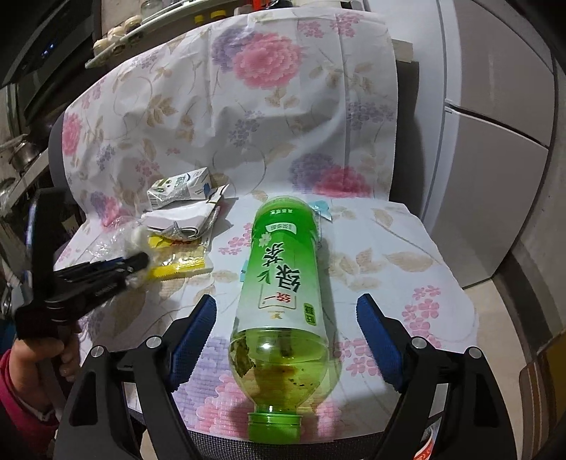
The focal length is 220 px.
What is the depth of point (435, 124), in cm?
31.7
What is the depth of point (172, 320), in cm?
18.8
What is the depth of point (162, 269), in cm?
23.3
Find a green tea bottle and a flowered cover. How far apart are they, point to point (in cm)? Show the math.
Green tea bottle: pixel (279, 342), depth ~ 10.5 cm
Flowered cover: pixel (283, 101), depth ~ 28.4 cm
Difference in the image plane ~ 26.5 cm
Depth difference = 28.4 - 10.5 = 17.9 cm
Total distance = sqrt(difference in the image plane**2 + depth difference**2) = sqrt(26.5**2 + 17.9**2) = 32.0 cm
